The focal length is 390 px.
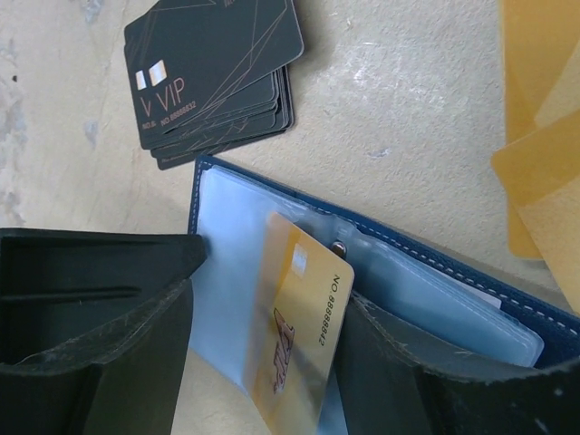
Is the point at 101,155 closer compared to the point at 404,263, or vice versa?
the point at 404,263

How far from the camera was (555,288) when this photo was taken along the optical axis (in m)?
0.11

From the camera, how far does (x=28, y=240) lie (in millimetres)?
134

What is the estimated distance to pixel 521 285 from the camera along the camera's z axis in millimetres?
119

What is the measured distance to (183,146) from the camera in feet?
0.60

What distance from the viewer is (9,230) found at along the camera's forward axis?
0.13m

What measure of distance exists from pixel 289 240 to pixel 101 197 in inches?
6.23

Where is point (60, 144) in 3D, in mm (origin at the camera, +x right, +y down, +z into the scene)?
(-161, -51, 263)

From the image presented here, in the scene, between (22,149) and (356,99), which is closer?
(356,99)

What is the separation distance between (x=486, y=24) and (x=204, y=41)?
0.10 meters

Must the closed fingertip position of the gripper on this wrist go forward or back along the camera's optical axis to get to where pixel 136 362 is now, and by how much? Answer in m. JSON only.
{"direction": "back", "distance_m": 0.068}

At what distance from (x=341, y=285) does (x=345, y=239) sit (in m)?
0.02

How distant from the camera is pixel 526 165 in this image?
10.4 cm

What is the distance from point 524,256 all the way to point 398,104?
2.31 inches

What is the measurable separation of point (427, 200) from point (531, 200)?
31 millimetres

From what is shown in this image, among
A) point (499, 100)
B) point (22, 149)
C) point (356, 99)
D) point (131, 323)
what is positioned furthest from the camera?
point (22, 149)

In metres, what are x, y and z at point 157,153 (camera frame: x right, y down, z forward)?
(-0.068, -0.032, 0.196)

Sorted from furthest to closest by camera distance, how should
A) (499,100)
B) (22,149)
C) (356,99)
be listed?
1. (22,149)
2. (356,99)
3. (499,100)

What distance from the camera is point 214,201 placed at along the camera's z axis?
174mm

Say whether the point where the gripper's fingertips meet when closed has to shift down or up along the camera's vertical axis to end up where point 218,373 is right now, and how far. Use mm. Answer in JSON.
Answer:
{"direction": "down", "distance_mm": 54}

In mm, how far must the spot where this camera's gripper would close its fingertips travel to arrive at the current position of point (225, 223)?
39

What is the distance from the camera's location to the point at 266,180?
0.17 m

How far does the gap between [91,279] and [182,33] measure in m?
0.11

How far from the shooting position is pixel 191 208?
7.38 inches

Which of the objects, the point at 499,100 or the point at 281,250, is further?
the point at 281,250

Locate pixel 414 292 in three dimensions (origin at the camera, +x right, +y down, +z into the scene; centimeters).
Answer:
(3.8, 2.3, 12.4)

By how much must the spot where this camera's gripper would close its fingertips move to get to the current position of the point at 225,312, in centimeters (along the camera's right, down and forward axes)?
(-1.8, 1.5, 3.1)
